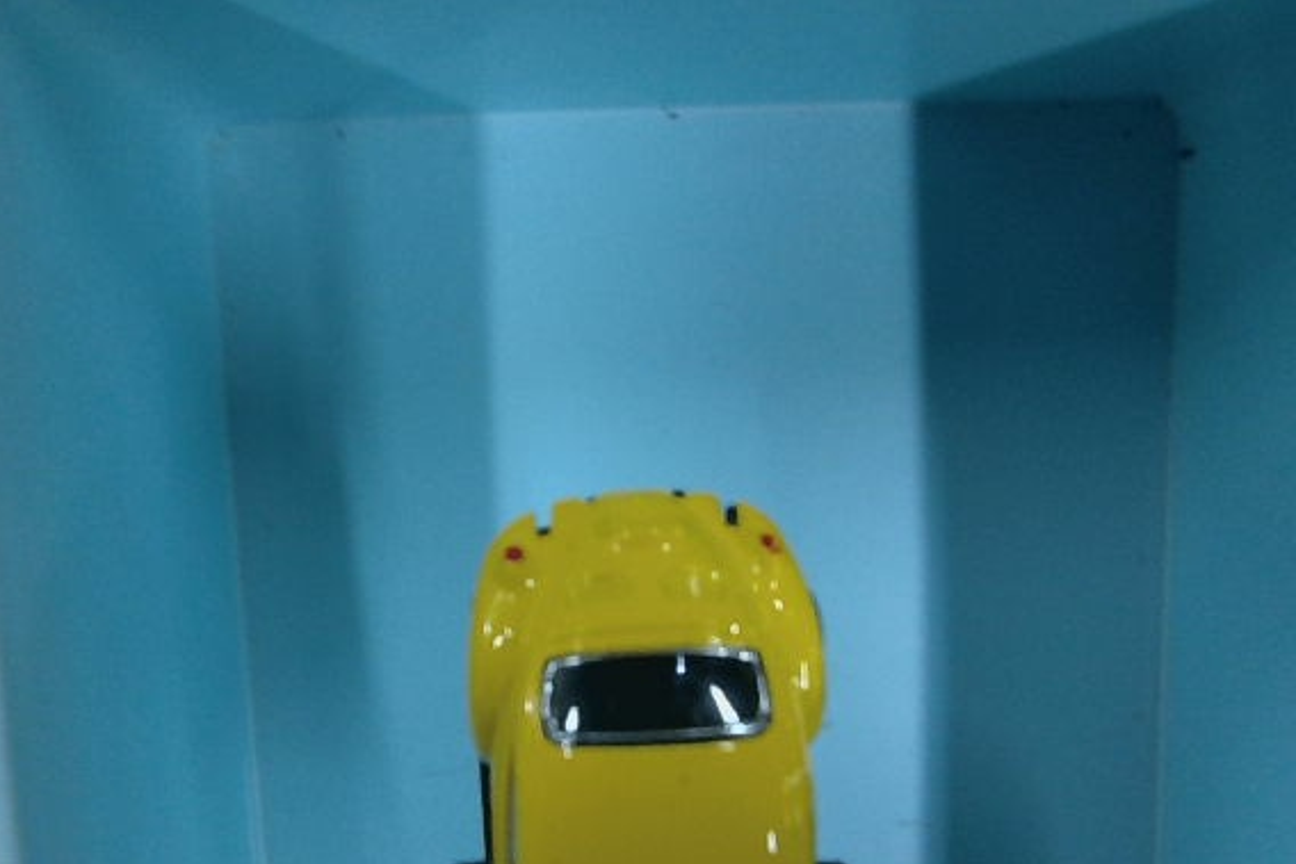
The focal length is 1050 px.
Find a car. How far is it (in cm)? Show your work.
Pixel: (649, 639)
Endpoints: (487, 791), (811, 791)
Apparent size = 811 - 487 = 324 px
Actual size ~ 4.2 cm
Depth = focal length * actual size / apparent size = 1050 * 4.2 / 324 = 13.6 cm
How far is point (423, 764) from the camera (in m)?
0.247
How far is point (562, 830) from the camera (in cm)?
12.7
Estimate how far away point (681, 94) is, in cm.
22.6
